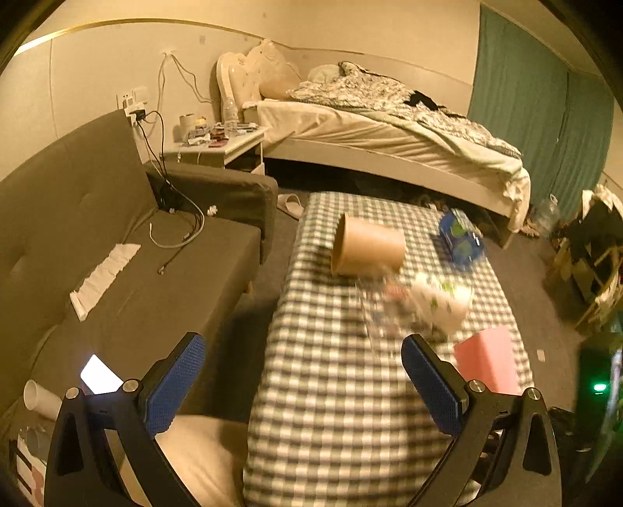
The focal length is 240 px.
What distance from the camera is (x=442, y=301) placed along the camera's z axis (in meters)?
0.248

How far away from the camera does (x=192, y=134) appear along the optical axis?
2.903ft

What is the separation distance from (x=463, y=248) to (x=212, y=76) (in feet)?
4.942

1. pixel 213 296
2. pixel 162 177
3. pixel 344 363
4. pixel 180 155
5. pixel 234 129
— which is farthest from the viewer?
pixel 234 129

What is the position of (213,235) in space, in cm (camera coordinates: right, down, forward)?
(-27.6, -9.8, 70.7)

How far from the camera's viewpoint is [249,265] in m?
0.734

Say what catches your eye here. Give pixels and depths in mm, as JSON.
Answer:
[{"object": "grey sofa", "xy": [128, 269], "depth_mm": 578}]

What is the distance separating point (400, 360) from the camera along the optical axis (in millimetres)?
250

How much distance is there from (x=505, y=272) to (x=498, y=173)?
0.622m

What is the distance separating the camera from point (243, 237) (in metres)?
0.713

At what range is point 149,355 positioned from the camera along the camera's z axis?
42.3 cm

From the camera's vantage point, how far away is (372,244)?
0.288 m

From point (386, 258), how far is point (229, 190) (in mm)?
607

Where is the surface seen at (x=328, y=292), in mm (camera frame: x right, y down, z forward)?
(34, 34, 317)

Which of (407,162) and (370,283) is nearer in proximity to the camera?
(370,283)

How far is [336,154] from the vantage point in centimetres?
125.8

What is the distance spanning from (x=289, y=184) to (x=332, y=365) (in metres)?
1.523

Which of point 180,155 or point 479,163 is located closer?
point 180,155
